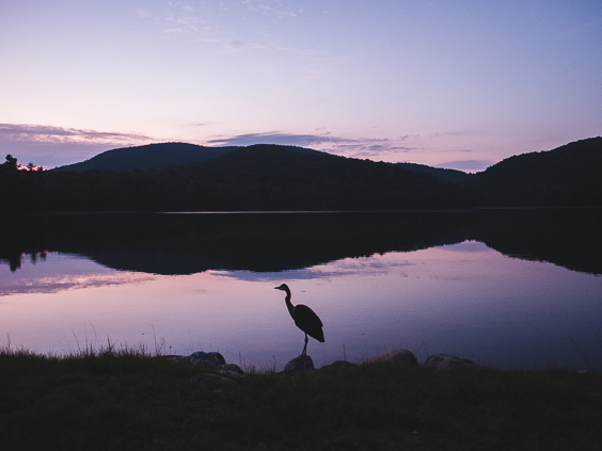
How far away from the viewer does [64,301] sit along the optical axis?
57.4 ft

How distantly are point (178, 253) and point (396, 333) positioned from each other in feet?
75.1

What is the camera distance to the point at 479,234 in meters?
49.1

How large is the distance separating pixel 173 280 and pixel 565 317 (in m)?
16.7

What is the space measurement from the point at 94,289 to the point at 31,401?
14477mm

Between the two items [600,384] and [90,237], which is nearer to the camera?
[600,384]

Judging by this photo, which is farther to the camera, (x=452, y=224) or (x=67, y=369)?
(x=452, y=224)

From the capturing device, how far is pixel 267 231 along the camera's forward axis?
164 ft

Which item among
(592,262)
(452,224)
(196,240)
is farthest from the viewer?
(452,224)

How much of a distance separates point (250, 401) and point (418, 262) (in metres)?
22.8

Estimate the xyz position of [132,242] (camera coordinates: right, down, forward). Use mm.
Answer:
(-14804, 1517, 39754)

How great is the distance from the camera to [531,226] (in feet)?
190

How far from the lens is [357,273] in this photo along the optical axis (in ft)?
77.3

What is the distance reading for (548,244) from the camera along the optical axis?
36.5m

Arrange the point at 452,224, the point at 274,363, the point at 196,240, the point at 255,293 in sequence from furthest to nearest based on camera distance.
the point at 452,224 > the point at 196,240 > the point at 255,293 > the point at 274,363

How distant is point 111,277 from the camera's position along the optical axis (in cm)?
2260

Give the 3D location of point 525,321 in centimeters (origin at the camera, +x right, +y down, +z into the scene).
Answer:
(722, 309, 1428)

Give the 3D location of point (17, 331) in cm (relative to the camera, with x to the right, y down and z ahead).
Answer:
(-840, 314, 1344)

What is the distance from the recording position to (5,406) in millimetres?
5960

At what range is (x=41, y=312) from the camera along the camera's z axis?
1567 centimetres

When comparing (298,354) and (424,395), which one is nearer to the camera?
(424,395)

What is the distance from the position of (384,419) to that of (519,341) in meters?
7.87

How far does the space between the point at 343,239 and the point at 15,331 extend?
3148 centimetres
